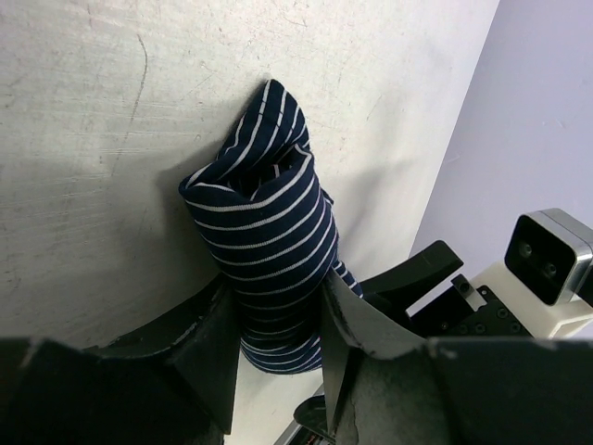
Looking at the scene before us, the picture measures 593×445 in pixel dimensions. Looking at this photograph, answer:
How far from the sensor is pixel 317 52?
156mm

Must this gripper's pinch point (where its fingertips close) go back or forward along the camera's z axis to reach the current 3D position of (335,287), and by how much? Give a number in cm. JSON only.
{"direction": "back", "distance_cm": 3.8}

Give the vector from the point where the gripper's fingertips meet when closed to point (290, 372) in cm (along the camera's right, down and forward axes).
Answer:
(0.3, 4.3, 0.0)

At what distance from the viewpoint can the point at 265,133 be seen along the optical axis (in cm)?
12.0

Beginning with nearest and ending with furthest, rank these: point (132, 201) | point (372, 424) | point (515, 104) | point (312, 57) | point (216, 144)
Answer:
1. point (372, 424)
2. point (132, 201)
3. point (216, 144)
4. point (312, 57)
5. point (515, 104)

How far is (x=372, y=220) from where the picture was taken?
33.5 centimetres

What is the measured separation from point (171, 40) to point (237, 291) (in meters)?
0.077

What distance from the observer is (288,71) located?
14.4 centimetres

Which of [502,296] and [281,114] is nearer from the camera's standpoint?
[281,114]

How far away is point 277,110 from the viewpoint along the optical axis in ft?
0.413

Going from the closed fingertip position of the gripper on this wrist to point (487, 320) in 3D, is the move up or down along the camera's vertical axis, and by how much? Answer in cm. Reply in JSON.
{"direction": "down", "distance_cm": 3.8}

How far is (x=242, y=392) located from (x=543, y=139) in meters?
0.579

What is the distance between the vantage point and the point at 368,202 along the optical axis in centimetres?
30.3

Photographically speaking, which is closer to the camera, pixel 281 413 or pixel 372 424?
pixel 372 424

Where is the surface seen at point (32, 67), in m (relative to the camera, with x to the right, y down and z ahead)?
(-0.052, -0.031, 0.071)

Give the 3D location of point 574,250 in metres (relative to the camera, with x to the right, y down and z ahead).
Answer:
(0.143, 0.012, 0.184)

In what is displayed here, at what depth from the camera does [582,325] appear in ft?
0.647

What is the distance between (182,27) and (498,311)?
0.212 m

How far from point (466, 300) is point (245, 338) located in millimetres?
160

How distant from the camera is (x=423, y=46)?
281 millimetres

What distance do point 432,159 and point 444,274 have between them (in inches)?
11.72

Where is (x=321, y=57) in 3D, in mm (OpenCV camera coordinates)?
(12, -75, 161)

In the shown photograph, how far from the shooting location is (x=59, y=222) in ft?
0.284

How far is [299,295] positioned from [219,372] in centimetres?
3.4

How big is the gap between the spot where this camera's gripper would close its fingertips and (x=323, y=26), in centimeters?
10.3

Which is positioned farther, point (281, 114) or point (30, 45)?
point (281, 114)

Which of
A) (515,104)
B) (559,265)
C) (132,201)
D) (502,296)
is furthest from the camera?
(515,104)
